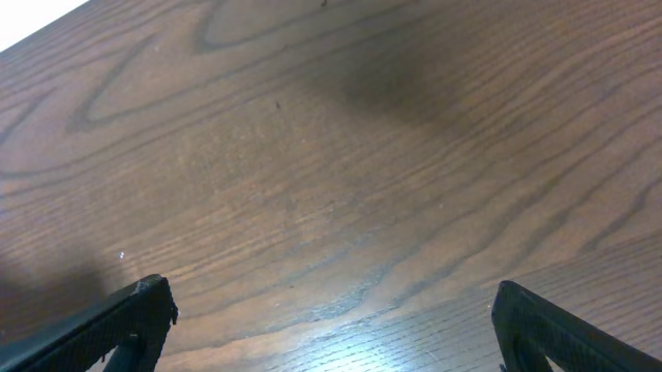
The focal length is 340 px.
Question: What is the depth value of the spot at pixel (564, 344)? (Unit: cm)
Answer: 6.5cm.

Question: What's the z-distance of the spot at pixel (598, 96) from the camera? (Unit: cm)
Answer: 21.7cm.

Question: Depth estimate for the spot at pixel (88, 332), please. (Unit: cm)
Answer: 6.7cm.

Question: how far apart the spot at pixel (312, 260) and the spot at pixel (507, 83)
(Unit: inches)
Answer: 7.3in.

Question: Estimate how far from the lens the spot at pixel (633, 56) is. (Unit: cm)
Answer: 21.5cm.

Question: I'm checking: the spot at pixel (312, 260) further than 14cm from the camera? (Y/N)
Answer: Y.

